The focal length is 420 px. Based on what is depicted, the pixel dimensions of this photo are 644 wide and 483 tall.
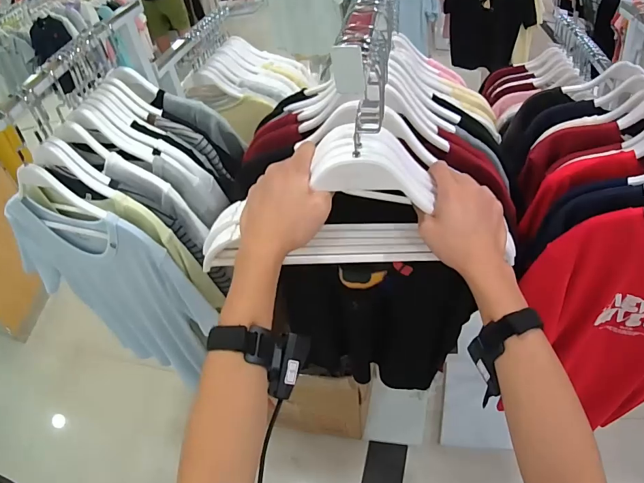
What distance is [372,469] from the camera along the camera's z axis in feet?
4.247

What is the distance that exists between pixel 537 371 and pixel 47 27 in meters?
2.770

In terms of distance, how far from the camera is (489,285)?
389 millimetres

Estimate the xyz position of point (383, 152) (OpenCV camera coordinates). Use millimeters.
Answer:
(62, -89, 409)

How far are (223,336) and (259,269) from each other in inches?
2.77

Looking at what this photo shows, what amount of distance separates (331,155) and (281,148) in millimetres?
187

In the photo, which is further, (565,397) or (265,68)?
(265,68)

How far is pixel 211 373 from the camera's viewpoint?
35.6 cm

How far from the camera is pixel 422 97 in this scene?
0.549m

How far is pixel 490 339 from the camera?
374 millimetres

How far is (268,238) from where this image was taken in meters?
0.397

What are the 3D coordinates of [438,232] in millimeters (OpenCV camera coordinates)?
(120, -10, 422)

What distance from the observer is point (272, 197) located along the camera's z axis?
1.345 feet

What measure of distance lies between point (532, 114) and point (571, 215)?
0.235m

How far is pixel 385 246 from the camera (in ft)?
1.605

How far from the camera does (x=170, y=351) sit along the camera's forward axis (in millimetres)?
761

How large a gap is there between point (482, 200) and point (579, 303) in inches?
10.62

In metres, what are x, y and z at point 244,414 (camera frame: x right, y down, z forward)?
(-0.066, 0.150, 0.338)

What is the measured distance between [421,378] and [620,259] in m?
0.513
